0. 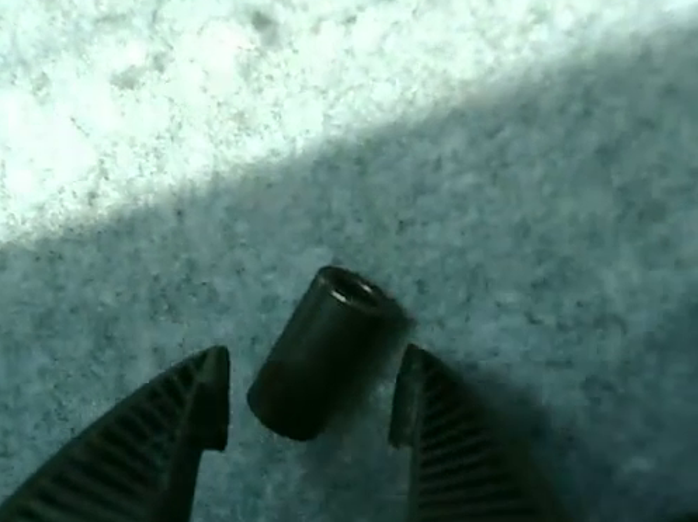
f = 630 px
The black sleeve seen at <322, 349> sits 125 mm from the camera.
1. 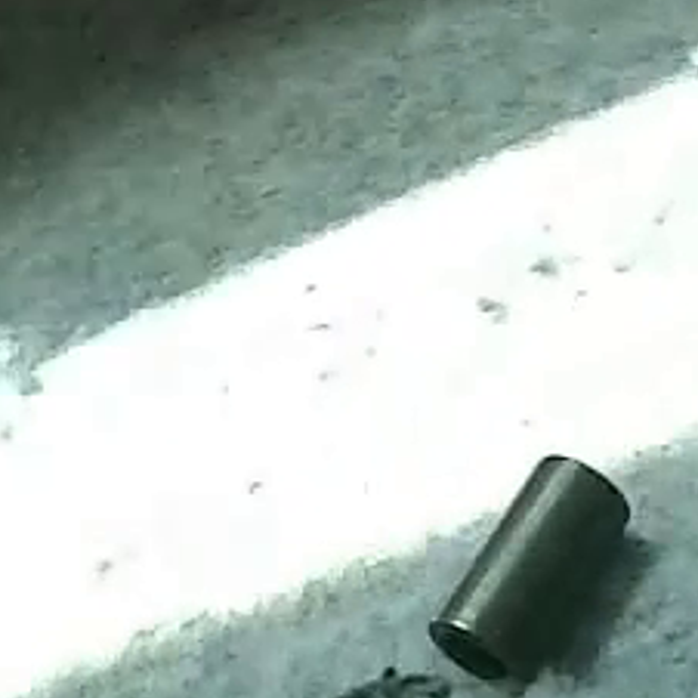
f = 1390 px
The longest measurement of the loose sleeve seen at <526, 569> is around 37 mm.
